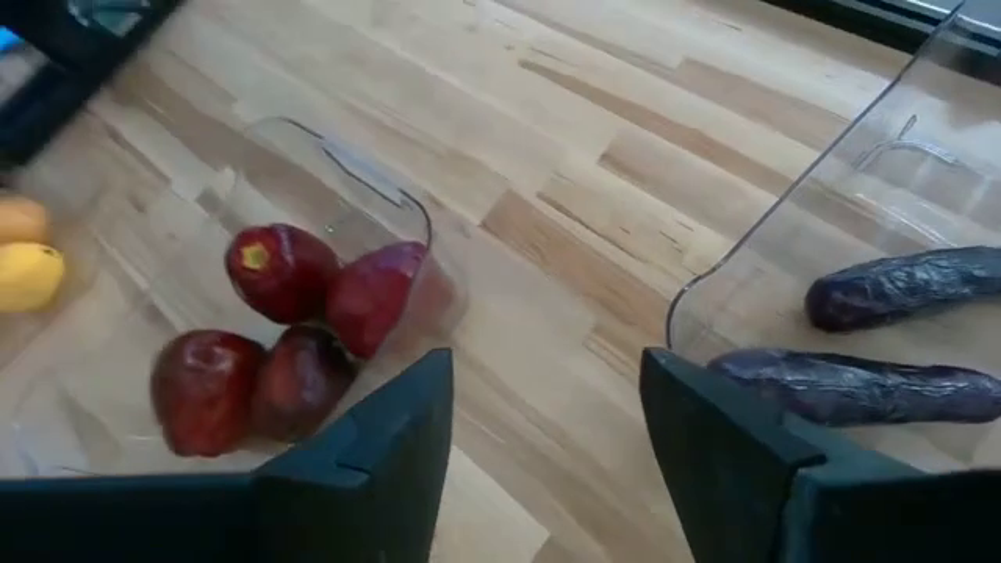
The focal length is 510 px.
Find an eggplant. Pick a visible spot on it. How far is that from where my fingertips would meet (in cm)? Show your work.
Where the fingertips would meet: at (559, 371), depth: about 10.9 cm
Eggplant: at (839, 390), depth: about 27.1 cm
Forward = object depth - fingertip depth = 27.1 - 10.9 = 16.2 cm
Right of the fingertips: about 16.6 cm
Down from the fingertips: about 3.8 cm
Straight-line distance = sqrt(forward^2 + right^2 + down^2) = sqrt(16.2^2 + 16.6^2 + 3.8^2) = 23.5 cm
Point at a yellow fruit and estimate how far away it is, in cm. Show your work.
Location: (33, 266)
Opposite edges: (32, 243), (32, 308)
Size in pixels = 308 - 243 = 65 px
Real size: about 5.9 cm
Distance from the camera = focal length * real size / size in pixels = 510 * 5.9 / 65 = 46.3 cm
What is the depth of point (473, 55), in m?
0.445
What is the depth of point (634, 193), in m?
0.371
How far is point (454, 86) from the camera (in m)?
0.439
